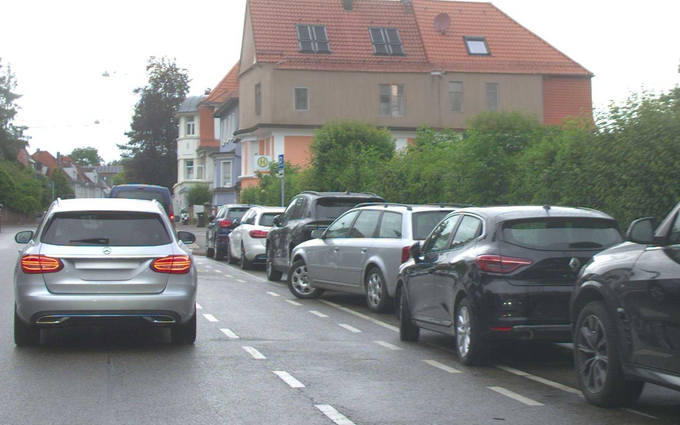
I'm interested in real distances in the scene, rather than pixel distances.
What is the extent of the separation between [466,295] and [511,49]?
205 ft

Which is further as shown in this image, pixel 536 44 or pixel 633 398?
pixel 536 44

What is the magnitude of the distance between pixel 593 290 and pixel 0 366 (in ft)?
16.2

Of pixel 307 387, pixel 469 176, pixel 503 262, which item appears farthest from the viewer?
pixel 469 176

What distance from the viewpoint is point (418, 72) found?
235 feet

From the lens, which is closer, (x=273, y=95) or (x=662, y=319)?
(x=662, y=319)

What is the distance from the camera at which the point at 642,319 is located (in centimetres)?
887

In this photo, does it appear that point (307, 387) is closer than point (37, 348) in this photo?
Yes

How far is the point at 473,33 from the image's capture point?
7401cm

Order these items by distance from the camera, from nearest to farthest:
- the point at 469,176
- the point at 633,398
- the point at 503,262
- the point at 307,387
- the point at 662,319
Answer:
the point at 662,319 → the point at 633,398 → the point at 307,387 → the point at 503,262 → the point at 469,176

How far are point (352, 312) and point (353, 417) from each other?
26.7 ft

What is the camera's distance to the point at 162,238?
1235 centimetres

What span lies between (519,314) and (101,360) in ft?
12.0

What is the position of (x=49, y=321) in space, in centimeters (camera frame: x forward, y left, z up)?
(1275, 274, -102)

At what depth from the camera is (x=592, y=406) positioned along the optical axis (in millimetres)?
9372

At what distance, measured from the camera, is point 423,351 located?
12.6 metres

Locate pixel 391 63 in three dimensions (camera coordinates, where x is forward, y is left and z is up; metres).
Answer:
(71.02, -2.72, 7.74)

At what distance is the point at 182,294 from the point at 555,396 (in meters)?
4.01

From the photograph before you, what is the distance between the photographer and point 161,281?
40.5 feet

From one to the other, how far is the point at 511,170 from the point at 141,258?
13.4m

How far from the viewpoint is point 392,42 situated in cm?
7254

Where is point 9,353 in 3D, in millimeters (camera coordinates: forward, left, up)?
(12264, 2993, -1267)

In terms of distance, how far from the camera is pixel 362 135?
40.0 m
